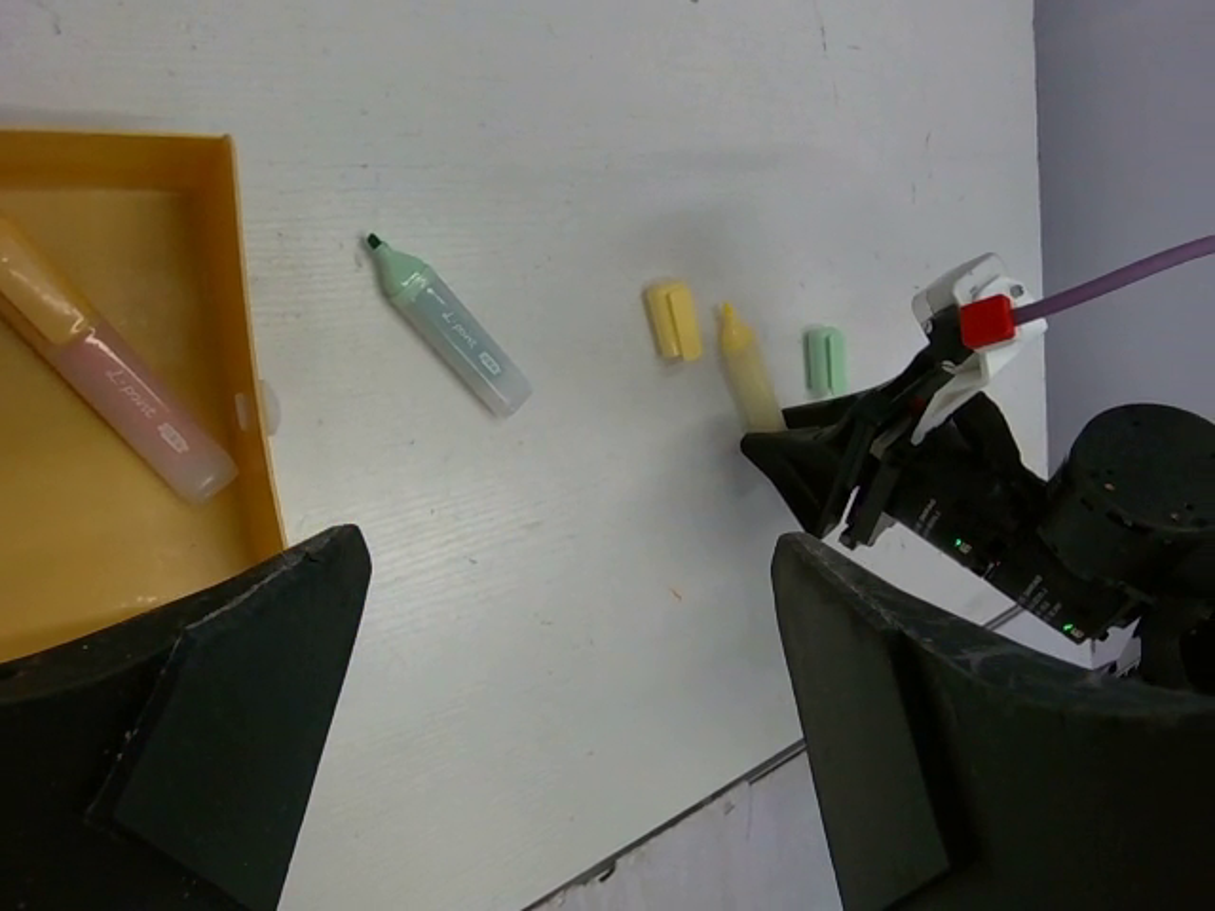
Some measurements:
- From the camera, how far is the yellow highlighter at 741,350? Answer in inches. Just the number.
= 18.0
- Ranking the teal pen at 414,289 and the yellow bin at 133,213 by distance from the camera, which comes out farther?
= teal pen
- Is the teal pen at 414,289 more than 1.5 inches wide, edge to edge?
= no
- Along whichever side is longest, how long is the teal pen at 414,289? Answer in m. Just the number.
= 0.103
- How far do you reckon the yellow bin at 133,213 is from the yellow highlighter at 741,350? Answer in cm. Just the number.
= 32.0
